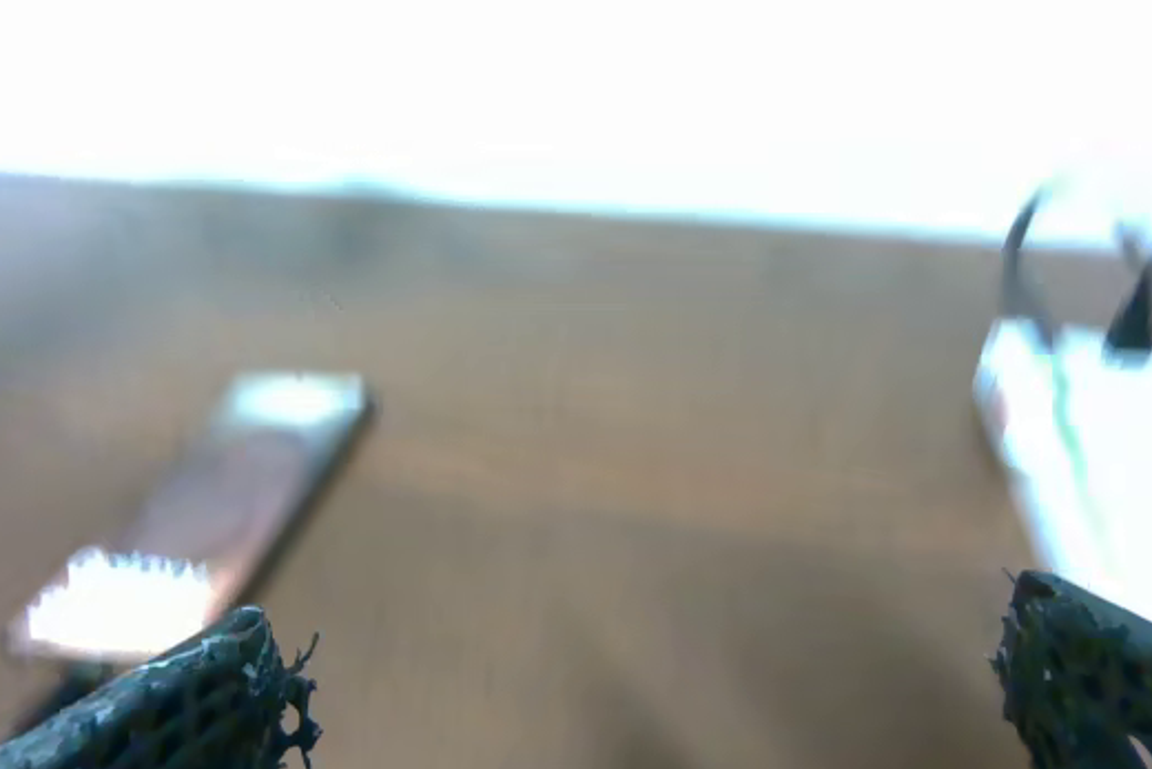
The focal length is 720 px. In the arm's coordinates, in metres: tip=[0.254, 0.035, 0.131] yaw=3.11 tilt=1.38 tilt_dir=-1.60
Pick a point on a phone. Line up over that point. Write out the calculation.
Phone: pixel (136, 595)
Where the gripper would land: below the picture
Gap right in the picture ~ -0.179 m
Gap up in the picture ~ 0.112 m
Picture right, in the arm's axes = (cos(yaw), sin(yaw)) = (cos(3.11), sin(3.11)) = (-1.000, 0.032)
Picture up, in the arm's axes = (-sin(yaw), cos(yaw)) = (-0.032, -1.000)
Move = gap right * picture right + gap up * picture up = -0.179 * (-1.000, 0.032) + 0.112 * (-0.032, -1.000) = (0.175, -0.118) m
Goal = tip + move = (0.254, 0.035) + (0.175, -0.118) = (0.429, -0.083) m
Distance to move = sqrt(0.175**2 + (-0.118)**2) = 0.211 m
Already lined up (within 0.02 m)? 0.211 >= 0.02, so no
